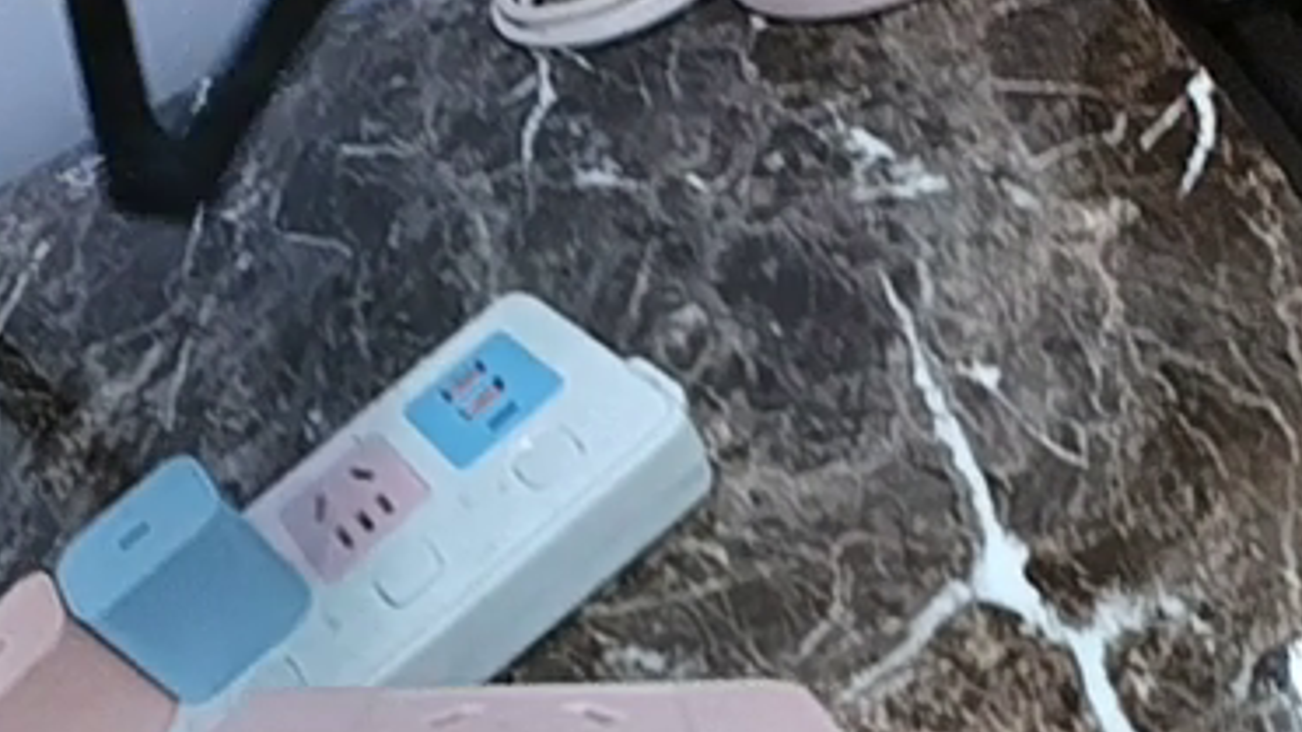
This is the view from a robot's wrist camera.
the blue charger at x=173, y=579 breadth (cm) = 5
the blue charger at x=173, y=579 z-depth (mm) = 255
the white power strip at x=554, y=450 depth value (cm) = 28
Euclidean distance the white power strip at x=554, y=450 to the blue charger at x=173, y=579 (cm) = 9
